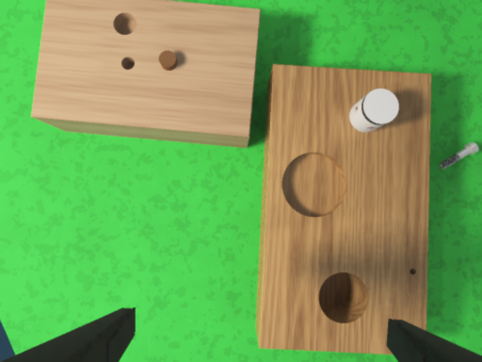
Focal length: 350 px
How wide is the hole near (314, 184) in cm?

4.3

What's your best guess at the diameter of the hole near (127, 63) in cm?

0.9

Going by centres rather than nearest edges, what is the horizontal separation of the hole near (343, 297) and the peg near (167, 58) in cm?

19.0

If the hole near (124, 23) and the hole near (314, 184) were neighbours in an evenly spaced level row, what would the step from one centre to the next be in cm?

16.3

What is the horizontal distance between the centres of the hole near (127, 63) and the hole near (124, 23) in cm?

2.7

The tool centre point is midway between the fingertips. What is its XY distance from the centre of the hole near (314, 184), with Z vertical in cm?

7.5

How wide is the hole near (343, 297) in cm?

3.3

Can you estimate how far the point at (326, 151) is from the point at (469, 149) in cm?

12.4

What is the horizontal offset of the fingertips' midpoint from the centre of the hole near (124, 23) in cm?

18.7

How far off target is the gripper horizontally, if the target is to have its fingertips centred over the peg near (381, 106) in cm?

13.3

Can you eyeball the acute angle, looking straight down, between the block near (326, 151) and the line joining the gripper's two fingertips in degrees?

89

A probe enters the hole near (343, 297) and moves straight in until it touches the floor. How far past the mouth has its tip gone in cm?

3.8

